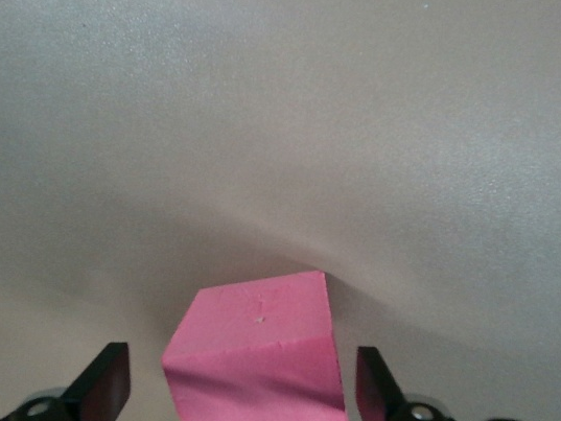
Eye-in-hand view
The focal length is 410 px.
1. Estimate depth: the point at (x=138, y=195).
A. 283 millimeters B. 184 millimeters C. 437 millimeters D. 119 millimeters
B
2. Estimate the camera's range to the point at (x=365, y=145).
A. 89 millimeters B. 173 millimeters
B
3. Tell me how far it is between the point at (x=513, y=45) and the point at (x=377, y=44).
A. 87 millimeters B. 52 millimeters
B
